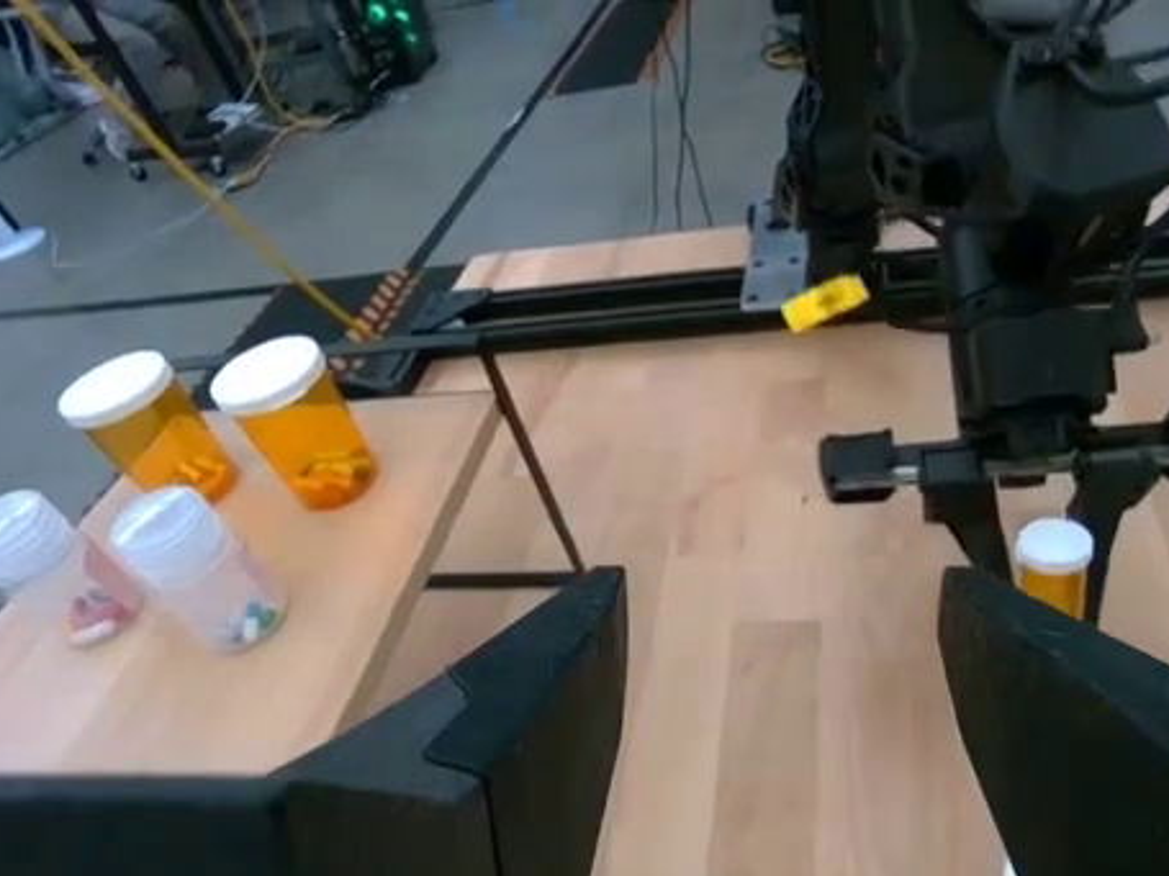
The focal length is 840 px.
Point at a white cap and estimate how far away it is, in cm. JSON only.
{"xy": [119, 386], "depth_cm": 35.5}
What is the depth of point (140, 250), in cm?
333.2
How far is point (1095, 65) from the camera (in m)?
0.313
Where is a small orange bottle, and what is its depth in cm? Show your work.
Position in the image: (273, 386)
Opposite edges: (253, 347), (332, 506)
Span in pixels = sqrt((332 - 253)^2 + (506 - 347)^2) = 178 px
Actual span: about 7.4 cm
Depth = focal length * actual span / span in pixels = 840 * 7.4 / 178 = 34.9 cm
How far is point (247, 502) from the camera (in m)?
0.385
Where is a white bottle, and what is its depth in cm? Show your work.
Position in the image: (50, 569)
Opposite edges: (19, 602), (81, 533)
Span in pixels = sqrt((81 - 19)^2 + (602 - 533)^2) = 93 px
Actual span: about 3.6 cm
Depth = focal length * actual span / span in pixels = 840 * 3.6 / 93 = 32.5 cm
